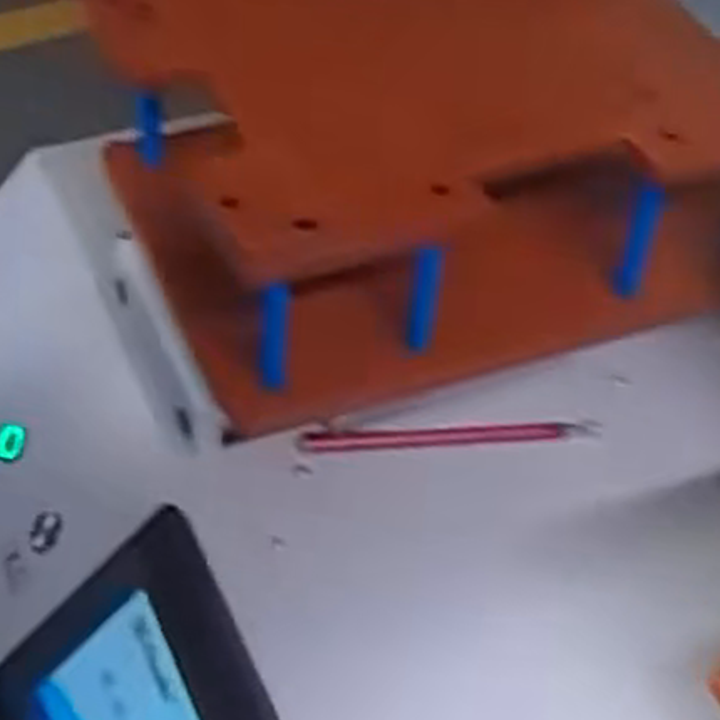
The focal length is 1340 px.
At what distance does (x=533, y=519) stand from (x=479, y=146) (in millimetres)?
161

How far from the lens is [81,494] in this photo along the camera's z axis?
2.019 feet

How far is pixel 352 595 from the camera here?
54.3 cm

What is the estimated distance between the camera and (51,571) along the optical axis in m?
0.60

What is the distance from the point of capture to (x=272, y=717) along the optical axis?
1.651ft

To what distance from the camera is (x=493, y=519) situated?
0.57 m

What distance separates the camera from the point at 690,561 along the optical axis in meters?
0.56

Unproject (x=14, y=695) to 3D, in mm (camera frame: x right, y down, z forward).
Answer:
(-155, 150, 583)

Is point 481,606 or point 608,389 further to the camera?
point 608,389

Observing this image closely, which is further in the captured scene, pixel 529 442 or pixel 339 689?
pixel 529 442

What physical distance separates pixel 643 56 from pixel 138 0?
0.22 m

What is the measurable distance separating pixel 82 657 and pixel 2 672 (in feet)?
0.18

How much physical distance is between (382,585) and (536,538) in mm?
71

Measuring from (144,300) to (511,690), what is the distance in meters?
0.25

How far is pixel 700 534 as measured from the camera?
22.29 inches

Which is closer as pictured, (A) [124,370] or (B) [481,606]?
(B) [481,606]

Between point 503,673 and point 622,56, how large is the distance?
25.6 centimetres

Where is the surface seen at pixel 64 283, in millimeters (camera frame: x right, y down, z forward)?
(-150, -38, 680)

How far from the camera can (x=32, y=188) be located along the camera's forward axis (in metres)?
0.70

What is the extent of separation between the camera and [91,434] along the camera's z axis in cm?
62.8

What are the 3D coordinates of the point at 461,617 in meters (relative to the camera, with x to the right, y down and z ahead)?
(0.041, 0.104, 0.540)
